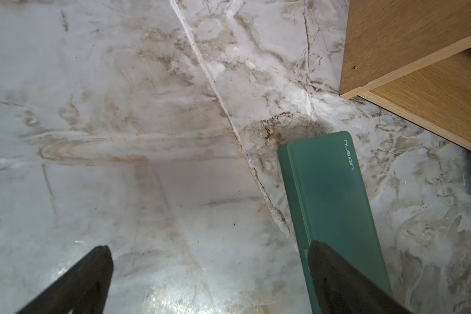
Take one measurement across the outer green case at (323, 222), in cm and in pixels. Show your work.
Actual size ≈ 7.1 cm
Opposite edges: (294, 229), (371, 211)
Apparent size = √((371 − 294)² + (229 − 211)²) = 79 px
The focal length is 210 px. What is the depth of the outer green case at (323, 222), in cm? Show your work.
Depth = focal length × actual size ÷ apparent size = 210 × 7.1 ÷ 79 = 18.9 cm
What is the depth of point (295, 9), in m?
0.238
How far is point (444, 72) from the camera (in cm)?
26.0
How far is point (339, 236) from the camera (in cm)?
17.4
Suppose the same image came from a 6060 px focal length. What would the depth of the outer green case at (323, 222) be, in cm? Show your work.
Depth = focal length × actual size ÷ apparent size = 6060 × 7.1 ÷ 79 = 544.6 cm
